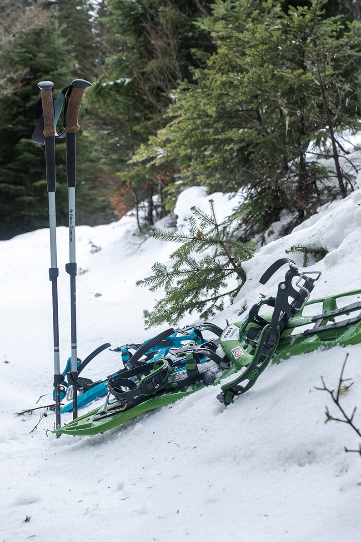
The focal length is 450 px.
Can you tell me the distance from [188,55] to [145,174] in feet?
11.4

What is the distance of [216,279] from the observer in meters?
4.54

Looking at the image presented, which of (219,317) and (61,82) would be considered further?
(61,82)

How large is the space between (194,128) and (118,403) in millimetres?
3949

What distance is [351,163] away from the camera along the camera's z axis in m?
5.28

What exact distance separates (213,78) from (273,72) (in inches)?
37.9

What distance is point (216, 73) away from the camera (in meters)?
5.73

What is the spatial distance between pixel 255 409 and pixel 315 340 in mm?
485

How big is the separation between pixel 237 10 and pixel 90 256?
1138cm

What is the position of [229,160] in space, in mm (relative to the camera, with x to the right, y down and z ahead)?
(695, -1568, 6306)

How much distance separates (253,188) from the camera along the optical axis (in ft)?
20.4

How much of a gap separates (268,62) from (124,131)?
9.71m

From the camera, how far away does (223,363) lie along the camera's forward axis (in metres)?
3.01

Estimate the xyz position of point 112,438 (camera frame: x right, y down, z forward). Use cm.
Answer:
(-44, 109, 297)

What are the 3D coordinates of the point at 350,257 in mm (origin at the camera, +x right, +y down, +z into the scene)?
(1310, -104, 3433)

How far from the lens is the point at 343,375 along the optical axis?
204cm

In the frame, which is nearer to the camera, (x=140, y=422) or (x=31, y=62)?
(x=140, y=422)

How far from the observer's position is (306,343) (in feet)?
7.89

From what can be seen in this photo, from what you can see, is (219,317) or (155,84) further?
(155,84)

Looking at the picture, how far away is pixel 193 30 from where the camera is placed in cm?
1164

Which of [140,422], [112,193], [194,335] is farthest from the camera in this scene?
[112,193]

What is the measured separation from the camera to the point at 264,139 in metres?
5.41

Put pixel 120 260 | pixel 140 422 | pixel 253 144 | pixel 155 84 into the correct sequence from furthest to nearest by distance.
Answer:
pixel 120 260, pixel 155 84, pixel 253 144, pixel 140 422
